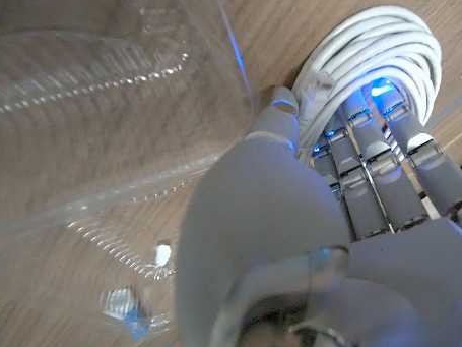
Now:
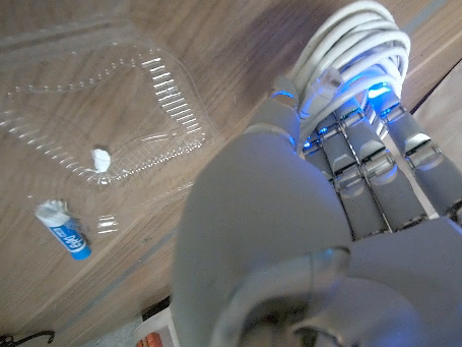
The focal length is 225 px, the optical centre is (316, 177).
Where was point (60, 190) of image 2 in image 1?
[123, 286]
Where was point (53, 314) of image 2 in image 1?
out of view
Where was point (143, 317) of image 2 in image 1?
out of view
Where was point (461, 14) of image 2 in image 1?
out of view
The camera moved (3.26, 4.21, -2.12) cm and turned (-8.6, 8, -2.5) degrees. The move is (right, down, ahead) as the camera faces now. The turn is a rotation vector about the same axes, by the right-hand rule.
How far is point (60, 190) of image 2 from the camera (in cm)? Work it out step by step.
In image 1: (123, 286)
Lens distortion: small, but non-square pixels can throw off triangulation
Depth by eye ≈ 21.2 cm
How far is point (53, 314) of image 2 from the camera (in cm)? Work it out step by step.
In image 1: out of view, so can't triangulate
Depth by eye ≈ 42.2 cm
